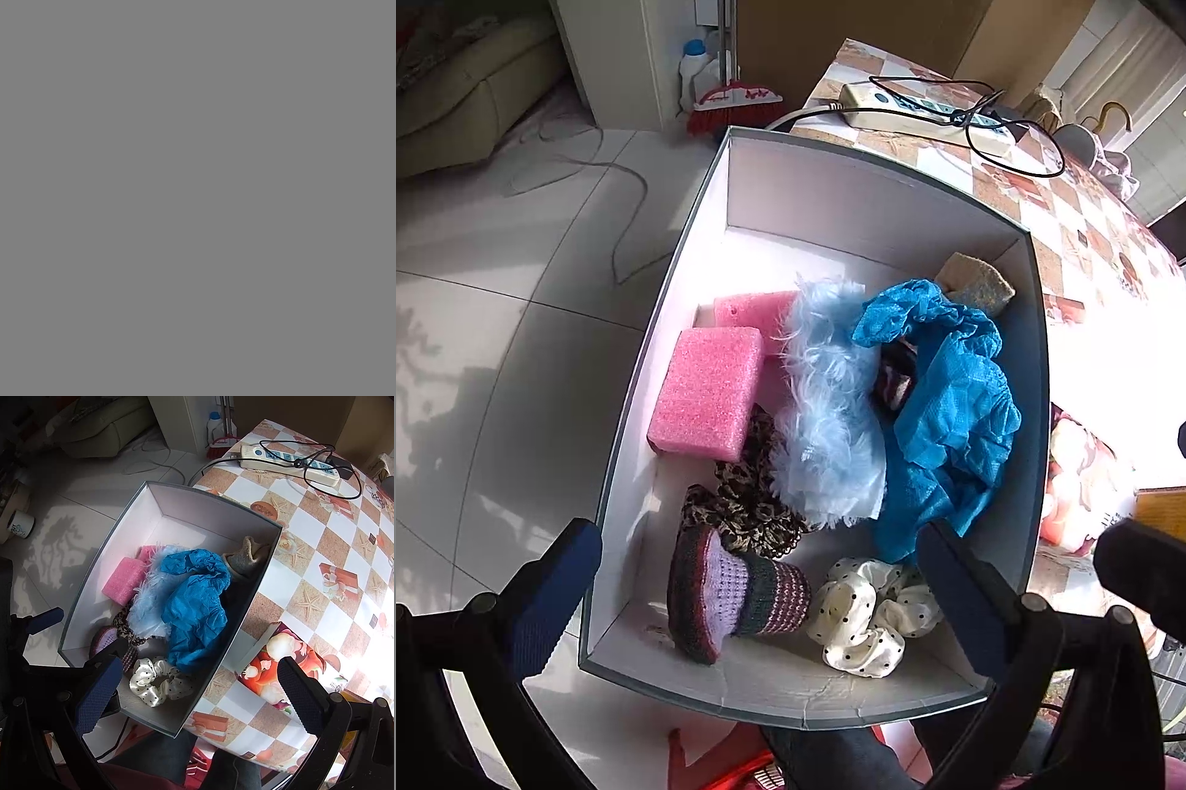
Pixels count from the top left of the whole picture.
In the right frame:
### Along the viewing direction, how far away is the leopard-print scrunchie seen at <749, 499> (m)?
0.187 metres.

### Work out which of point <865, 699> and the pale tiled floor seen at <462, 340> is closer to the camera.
Point <865, 699>.

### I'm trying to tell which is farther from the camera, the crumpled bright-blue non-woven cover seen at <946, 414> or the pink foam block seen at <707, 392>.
The pink foam block.

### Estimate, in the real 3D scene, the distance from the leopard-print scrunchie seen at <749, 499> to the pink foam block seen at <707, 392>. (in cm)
5.9 centimetres.

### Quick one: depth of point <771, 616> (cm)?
16.2 centimetres.

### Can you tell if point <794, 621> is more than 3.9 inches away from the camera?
Yes.

